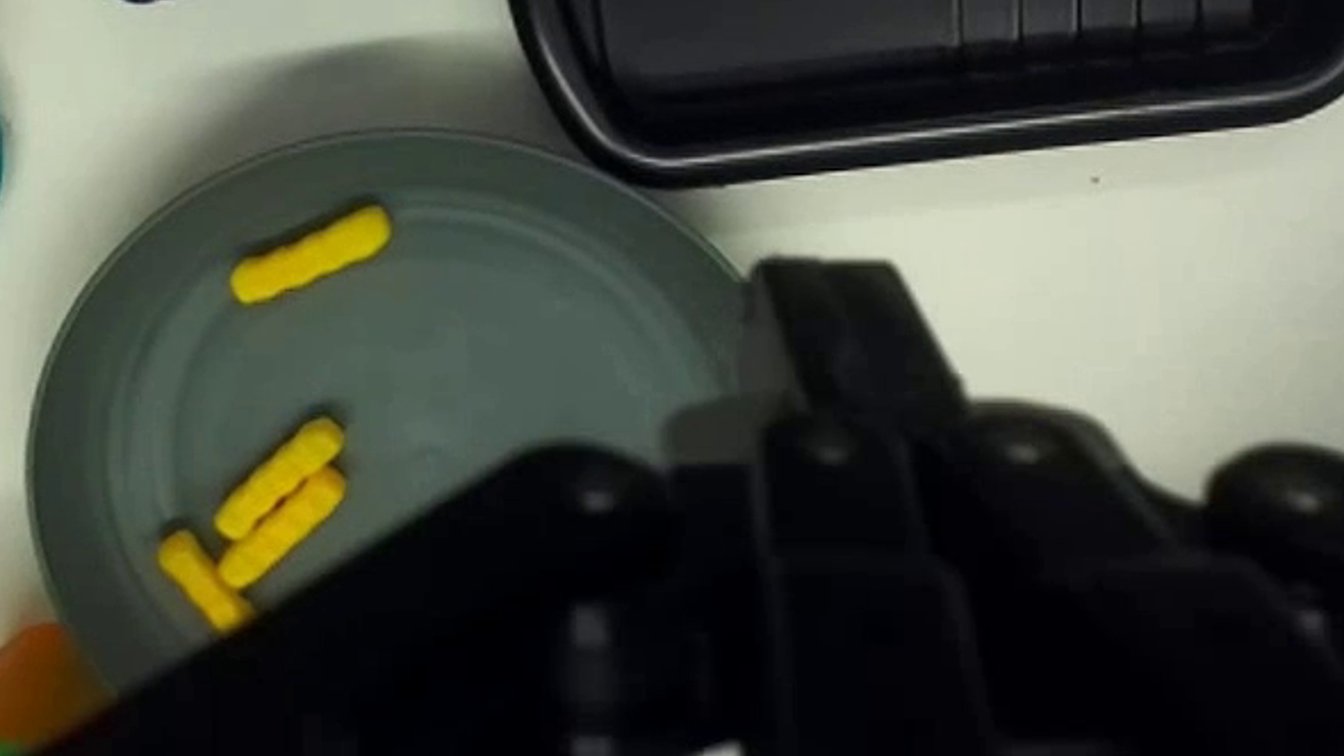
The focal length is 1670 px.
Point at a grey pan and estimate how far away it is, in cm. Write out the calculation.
Location: (529, 329)
Edge pixels: (31, 492), (671, 216)
Size in pixels = √((671 - 31)² + (492 - 216)²) = 697 px
True size ≈ 22.4 cm
Depth = focal length × true size / size in pixels = 1670 × 22.4 / 697 = 53.7 cm
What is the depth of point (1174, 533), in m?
0.118
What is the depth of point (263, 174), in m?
0.508
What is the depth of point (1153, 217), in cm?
52.7
